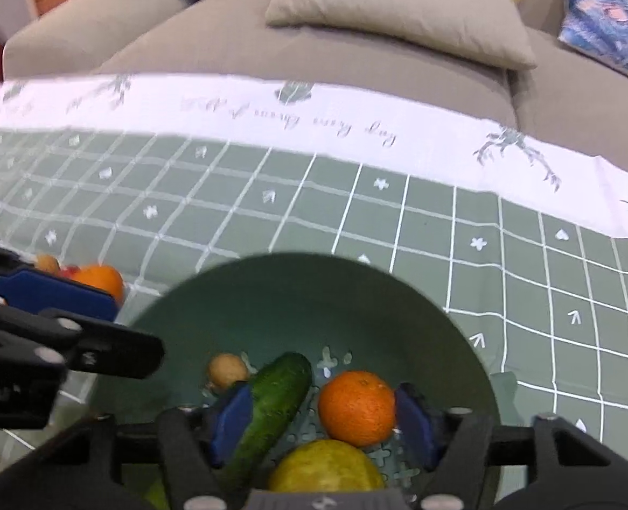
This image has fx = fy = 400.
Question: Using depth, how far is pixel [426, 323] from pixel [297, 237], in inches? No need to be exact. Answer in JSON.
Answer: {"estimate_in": 6}

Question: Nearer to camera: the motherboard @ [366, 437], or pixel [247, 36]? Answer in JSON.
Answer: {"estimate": null}

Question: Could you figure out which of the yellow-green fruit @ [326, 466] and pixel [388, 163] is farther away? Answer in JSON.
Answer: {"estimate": "pixel [388, 163]"}

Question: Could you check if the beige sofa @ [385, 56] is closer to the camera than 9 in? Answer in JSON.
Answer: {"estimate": false}

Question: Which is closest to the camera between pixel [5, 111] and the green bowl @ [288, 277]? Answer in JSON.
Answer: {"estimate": "green bowl @ [288, 277]"}

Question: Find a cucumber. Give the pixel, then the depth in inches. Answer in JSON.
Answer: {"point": [277, 401], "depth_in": 8}

